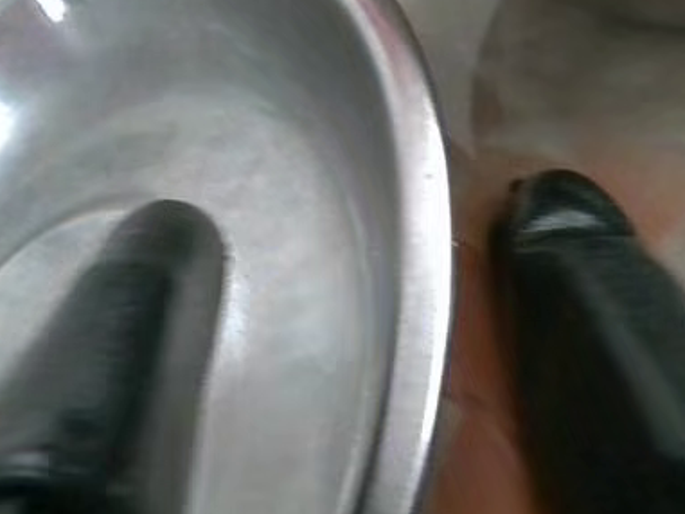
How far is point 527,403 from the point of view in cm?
8.6

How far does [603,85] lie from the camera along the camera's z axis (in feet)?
0.355

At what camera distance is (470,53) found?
124mm

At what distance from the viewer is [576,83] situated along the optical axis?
111 millimetres

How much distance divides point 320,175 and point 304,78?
0.058 ft

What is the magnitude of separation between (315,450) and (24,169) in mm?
114

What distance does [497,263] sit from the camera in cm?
10.0

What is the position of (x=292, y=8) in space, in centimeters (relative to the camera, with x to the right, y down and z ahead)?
(-0.9, -4.2, 12.4)

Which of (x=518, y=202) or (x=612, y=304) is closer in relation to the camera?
(x=612, y=304)

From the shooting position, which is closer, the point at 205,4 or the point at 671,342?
the point at 671,342

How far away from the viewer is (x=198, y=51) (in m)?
0.151

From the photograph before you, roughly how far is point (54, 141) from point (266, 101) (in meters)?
0.064

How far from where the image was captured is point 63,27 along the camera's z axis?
0.169m

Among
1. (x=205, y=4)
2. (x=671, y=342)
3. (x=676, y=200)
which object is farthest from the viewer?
(x=205, y=4)

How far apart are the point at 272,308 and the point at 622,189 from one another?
5.7 cm

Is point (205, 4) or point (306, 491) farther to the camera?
point (205, 4)

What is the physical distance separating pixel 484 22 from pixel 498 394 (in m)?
0.068

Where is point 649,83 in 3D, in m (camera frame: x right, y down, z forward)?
(0.044, -0.025, 0.104)

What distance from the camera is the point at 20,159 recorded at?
0.579ft

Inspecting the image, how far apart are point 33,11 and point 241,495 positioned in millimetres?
128

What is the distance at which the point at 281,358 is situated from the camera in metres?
0.114

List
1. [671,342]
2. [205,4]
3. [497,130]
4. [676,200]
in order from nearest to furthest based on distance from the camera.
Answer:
[671,342] < [676,200] < [497,130] < [205,4]

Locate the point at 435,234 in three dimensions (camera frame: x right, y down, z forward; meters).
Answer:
(0.009, -0.002, 0.073)
